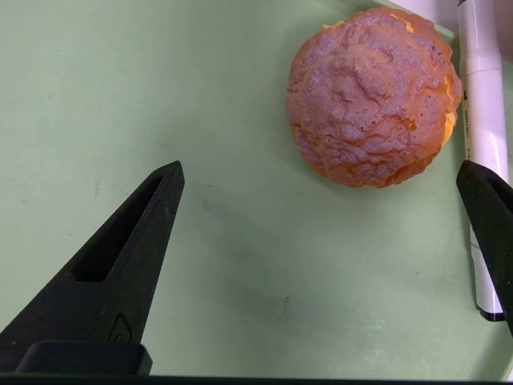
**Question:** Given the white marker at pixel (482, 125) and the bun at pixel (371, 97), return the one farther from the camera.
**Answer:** white marker

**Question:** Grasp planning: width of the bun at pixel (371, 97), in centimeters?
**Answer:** 6.6

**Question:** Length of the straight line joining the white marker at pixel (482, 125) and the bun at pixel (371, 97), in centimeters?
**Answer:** 6.8

